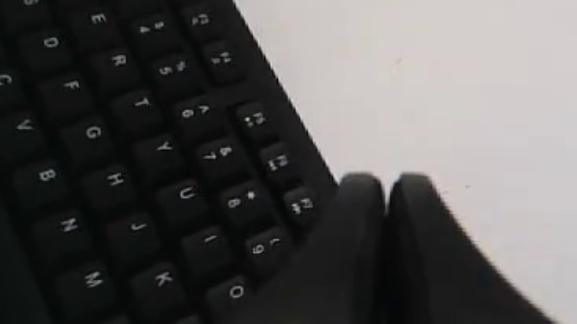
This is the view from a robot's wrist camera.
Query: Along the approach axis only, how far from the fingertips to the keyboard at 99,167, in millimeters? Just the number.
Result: 130
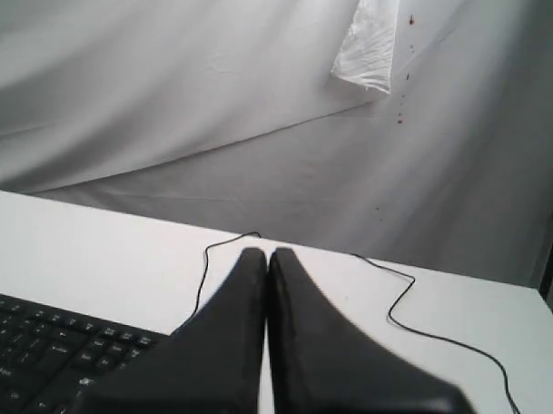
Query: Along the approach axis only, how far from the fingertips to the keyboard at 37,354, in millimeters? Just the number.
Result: 227
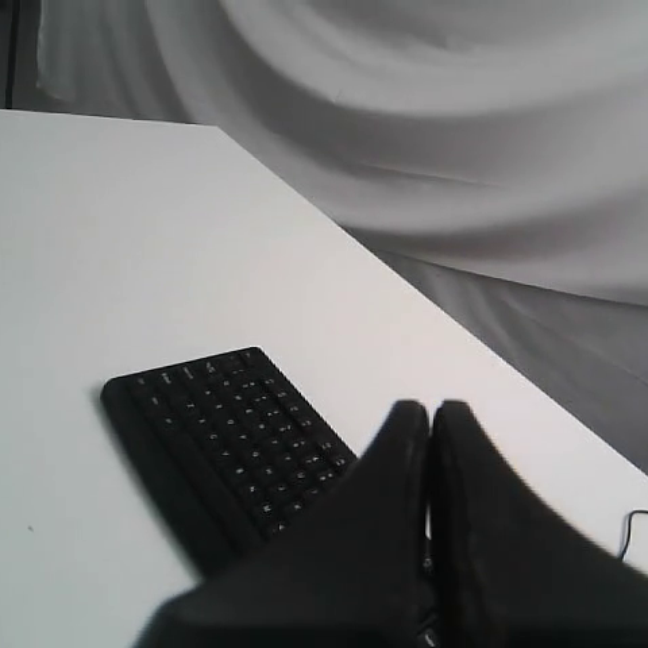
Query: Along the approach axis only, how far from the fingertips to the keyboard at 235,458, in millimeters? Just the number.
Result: 319
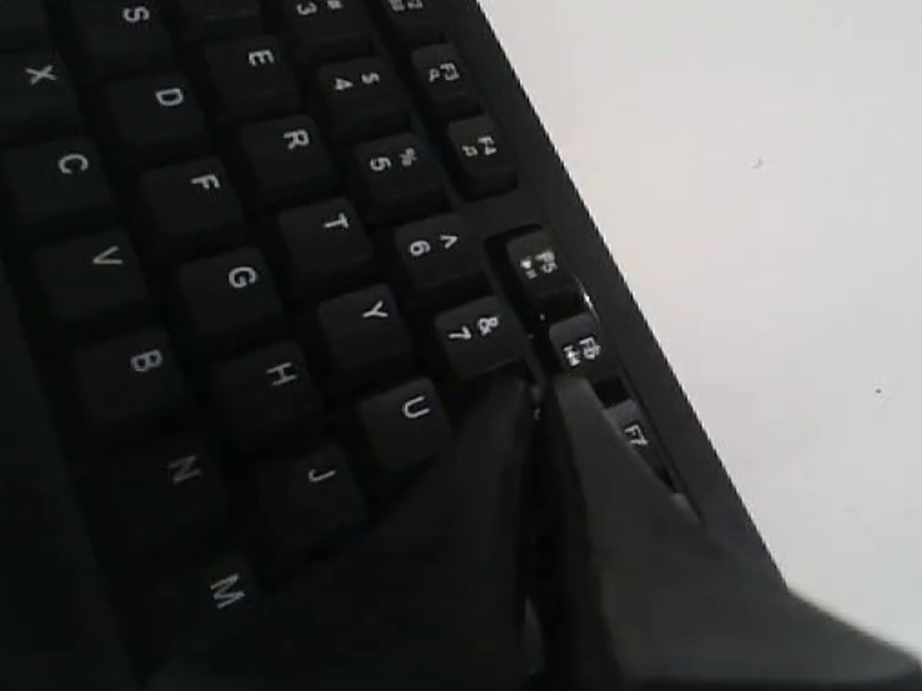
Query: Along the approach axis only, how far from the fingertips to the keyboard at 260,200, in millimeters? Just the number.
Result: 57
